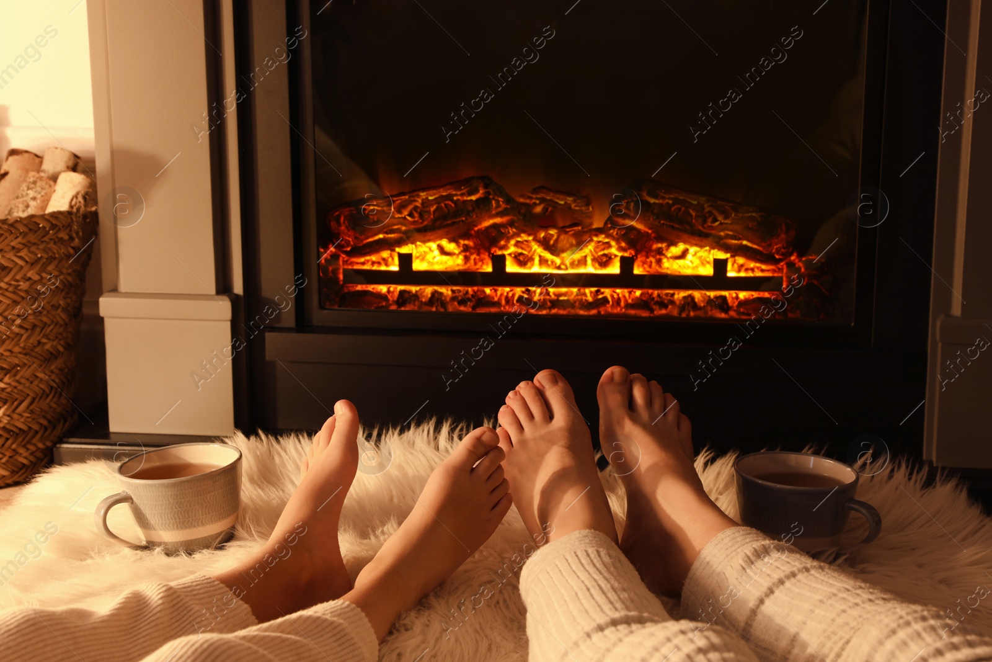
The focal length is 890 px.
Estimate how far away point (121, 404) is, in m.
1.203
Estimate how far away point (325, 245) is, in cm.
120.1
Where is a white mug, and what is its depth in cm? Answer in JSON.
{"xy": [180, 497], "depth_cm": 83.2}
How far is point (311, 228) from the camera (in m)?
1.187
